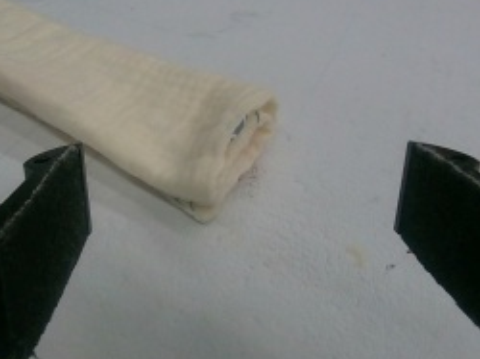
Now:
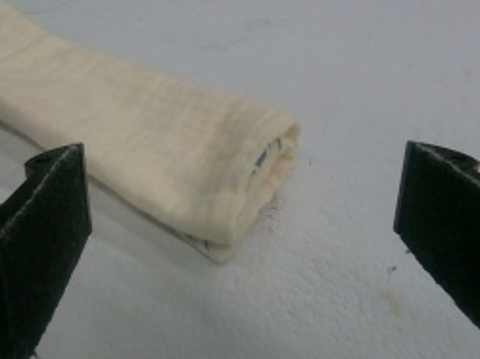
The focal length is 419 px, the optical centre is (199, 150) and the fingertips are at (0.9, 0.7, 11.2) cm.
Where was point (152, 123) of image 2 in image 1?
[143, 99]
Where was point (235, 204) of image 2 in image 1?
[214, 166]
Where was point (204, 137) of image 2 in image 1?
[190, 111]
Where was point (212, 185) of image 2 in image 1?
[195, 152]
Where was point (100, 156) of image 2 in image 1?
[95, 127]
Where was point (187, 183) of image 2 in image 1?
[173, 152]
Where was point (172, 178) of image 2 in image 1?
[160, 147]
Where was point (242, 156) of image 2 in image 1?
[222, 126]
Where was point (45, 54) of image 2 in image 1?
[45, 37]
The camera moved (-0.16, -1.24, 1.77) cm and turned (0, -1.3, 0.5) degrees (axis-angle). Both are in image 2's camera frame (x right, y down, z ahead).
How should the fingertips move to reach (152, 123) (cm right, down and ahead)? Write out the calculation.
Same point in image 1: (143, 99)
Lens distortion: small
With the camera's turn undone = (143, 99) rotated by (0, 1.3, -0.5) degrees = (152, 100)
Parallax in y = 100 − 123 = -23 px
Pixels from centre = 100 − 150 = -50 px
Depth = (focal length × move down − pixels from centre × move ahead) / parallax = (419 × (-1.24) − (-50) × 1.77) / (-23) = (-519.56 − (-88.5)) / (-23) = -431.06 / (-23) = 18.7 cm
Right of the camera = (x − centre x) × depth / focal length = (152 − 199) × 18.7 / 419 = -2.1 cm
Down from the camera = (y − centre y) × depth / focal length = (123 − 150) × 18.7 / 419 = -1.2 cm
From the fingertips = (right, down, depth) − fingertips = (-2.1, -1.2, 18.7) − (0.9, 0.7, 11.2) = (-3.0, -1.9, 7.5) cm
Would closing now pinch that exact spot? no
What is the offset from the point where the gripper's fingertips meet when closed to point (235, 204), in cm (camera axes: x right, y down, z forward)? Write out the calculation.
Same point in image 1: (214, 166)
Lens distortion: small
With the camera's turn undone = (214, 166) rotated by (0, 1.3, -0.5) degrees = (224, 166)
Parallax in y = 166 − 204 = -38 px
Pixels from centre = 166 − 150 = 16 px
Depth = (focal length × move down − pixels from centre × move ahead) / parallax = (419 × (-1.24) − 16 × 1.77) / (-38) = (-519.56 − 28.32) / (-38) = -547.88 / (-38) = 14.4 cm
Right of the camera = (x − centre x) × depth / focal length = (235 − 199) × 14.4 / 419 = 1.2 cm
Down from the camera = (y − centre y) × depth / focal length = (204 − 150) × 14.4 / 419 = 1.9 cm
From the fingertips = (right, down, depth) − fingertips = (1.2, 1.9, 14.4) − (0.9, 0.7, 11.2) = (0.3, 1.2, 3.2) cm
Would closing now pinch that exact spot? no
